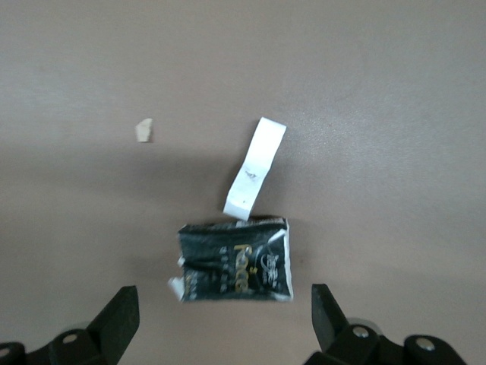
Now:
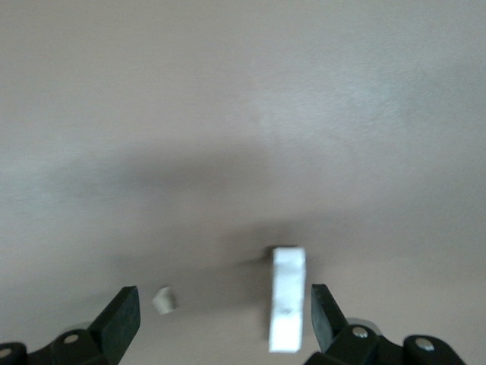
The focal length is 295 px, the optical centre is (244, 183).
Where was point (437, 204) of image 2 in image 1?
[428, 137]
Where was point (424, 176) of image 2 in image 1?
[425, 106]
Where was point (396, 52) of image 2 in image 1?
out of view
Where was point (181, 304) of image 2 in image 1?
[163, 141]
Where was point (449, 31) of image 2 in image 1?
out of view
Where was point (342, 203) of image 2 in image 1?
[343, 102]
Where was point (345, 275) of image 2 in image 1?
[320, 172]
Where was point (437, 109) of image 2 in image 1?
[461, 48]
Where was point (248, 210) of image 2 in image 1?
[258, 75]
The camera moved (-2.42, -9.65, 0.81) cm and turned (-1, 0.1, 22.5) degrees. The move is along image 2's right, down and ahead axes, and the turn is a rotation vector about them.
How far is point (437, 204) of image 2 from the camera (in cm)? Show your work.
Same point in image 1: (428, 137)
Lens distortion: small
With the camera's turn undone = (428, 137) rotated by (1, -0.1, -22.5) degrees = (395, 65)
Shift in y = 65 - 204 = -139 px
Pixels from centre = 65 - 183 = -118 px
Depth = (focal length · move down - pixels from centre · move ahead) / shift = (295 · (-9.65) - (-118) · 0.81) / (-139) = (-2846.75 - (-95.58)) / (-139) = -2751.17 / (-139) = 19.8 cm
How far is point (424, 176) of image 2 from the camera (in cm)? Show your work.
Same point in image 1: (425, 106)
Lens distortion: small
With the camera's turn undone = (425, 106) rotated by (1, -0.1, -22.5) degrees = (381, 37)
Shift in y = 37 - 176 = -139 px
Pixels from centre = 37 - 183 = -146 px
Depth = (focal length · move down - pixels from centre · move ahead) / shift = (295 · (-9.65) - (-146) · 0.81) / (-139) = (-2846.75 - (-118.26)) / (-139) = -2728.49 / (-139) = 19.6 cm
